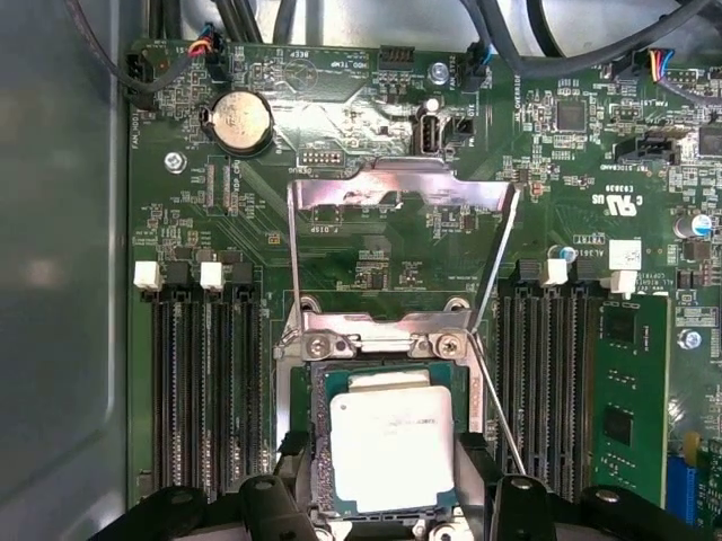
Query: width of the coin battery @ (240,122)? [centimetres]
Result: 2.3 cm
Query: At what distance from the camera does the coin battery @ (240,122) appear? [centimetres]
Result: 15.5 cm
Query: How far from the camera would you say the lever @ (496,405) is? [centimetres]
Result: 16.6 cm
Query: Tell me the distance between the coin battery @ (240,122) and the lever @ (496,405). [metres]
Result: 0.138 m
